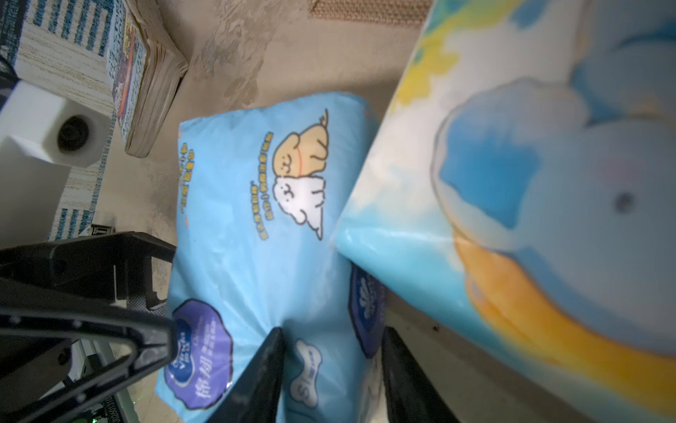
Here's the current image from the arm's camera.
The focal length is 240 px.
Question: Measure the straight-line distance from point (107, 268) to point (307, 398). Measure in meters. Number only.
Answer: 0.173

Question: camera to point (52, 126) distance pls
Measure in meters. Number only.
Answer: 0.115

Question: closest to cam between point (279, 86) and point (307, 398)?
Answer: point (307, 398)

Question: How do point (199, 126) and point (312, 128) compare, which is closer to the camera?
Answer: point (312, 128)

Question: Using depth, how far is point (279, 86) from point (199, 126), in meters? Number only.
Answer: 0.086

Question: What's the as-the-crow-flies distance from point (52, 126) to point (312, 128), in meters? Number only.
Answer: 0.133

